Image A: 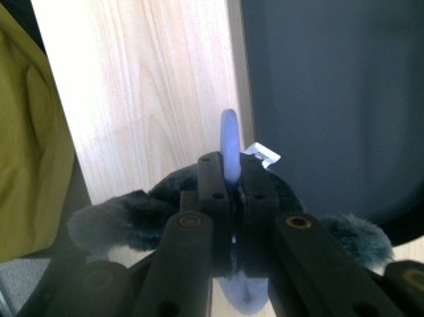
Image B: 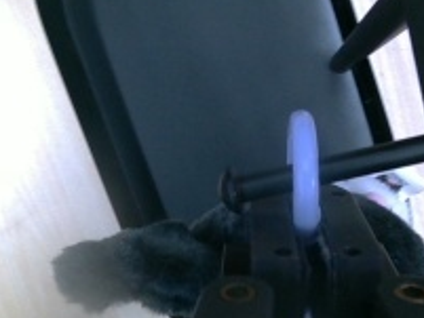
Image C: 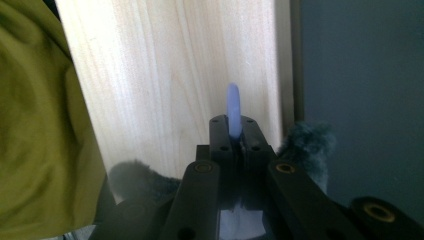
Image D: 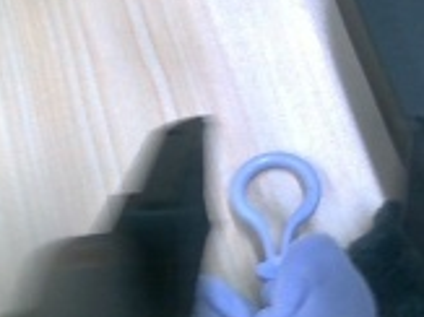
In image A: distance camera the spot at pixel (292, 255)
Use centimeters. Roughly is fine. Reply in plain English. The scene depth at the spot at pixel (292, 255) is 6cm.
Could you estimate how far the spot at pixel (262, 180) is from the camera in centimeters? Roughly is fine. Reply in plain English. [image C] The spot at pixel (262, 180) is at a depth of 8cm.
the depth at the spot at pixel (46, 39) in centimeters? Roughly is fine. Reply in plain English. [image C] The spot at pixel (46, 39) lies at roughly 21cm from the camera.
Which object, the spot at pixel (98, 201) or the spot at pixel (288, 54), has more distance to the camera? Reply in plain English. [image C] Between the spot at pixel (98, 201) and the spot at pixel (288, 54), the greater distance from the camera belongs to the spot at pixel (98, 201).
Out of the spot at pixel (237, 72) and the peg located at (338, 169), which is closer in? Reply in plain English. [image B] Between the spot at pixel (237, 72) and the peg located at (338, 169), the lens is nearest to the peg located at (338, 169).
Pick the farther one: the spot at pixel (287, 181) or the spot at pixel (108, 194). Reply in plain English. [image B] Measured from the camera, the farther of the spot at pixel (287, 181) and the spot at pixel (108, 194) is the spot at pixel (108, 194).
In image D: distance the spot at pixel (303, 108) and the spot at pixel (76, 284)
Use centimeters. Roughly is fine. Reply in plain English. The 3D distance between the spot at pixel (303, 108) and the spot at pixel (76, 284) comes to 13cm.
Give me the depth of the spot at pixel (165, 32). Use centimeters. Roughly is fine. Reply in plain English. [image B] The spot at pixel (165, 32) has a depth from the camera of 27cm.
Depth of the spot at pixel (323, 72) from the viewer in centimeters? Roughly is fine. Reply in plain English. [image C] The camera's distance to the spot at pixel (323, 72) comes out to 13cm.
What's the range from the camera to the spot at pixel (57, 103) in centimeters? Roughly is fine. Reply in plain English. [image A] The distance between the lens and the spot at pixel (57, 103) is 29cm.
